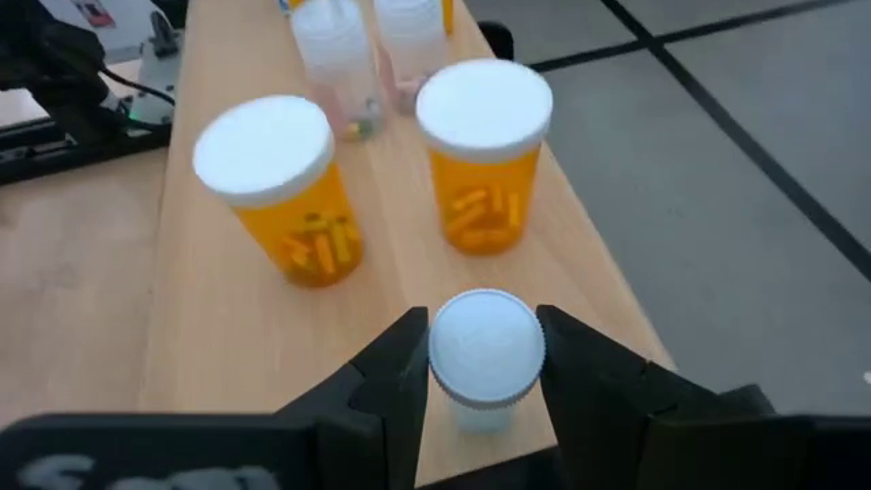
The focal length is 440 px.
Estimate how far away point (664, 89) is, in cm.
167.5
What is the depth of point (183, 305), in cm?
18.5
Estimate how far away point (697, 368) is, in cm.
109.0
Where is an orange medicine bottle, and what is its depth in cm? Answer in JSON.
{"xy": [264, 165], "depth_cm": 13.4}
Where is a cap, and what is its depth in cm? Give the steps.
Position in the image: (485, 101)
Endpoints: (417, 110), (551, 110)
Size in pixels = 551 − 417 = 134 px
Actual size ≈ 4.3 cm
Distance = focal length × actual size / size in pixels = 440 × 4.3 / 134 = 14.1 cm
